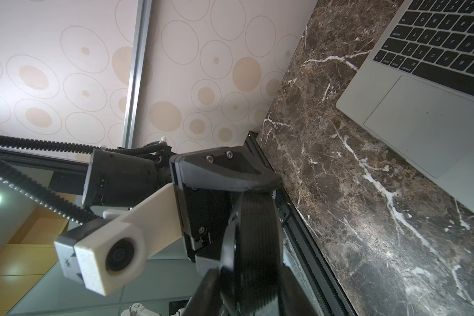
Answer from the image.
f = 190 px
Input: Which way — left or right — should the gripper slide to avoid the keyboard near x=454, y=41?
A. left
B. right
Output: A.
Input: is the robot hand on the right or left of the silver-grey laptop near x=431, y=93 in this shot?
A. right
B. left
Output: B.
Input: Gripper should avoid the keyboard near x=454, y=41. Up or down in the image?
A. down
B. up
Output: A.
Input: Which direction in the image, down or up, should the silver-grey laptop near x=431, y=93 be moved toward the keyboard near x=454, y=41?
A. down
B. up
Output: B.
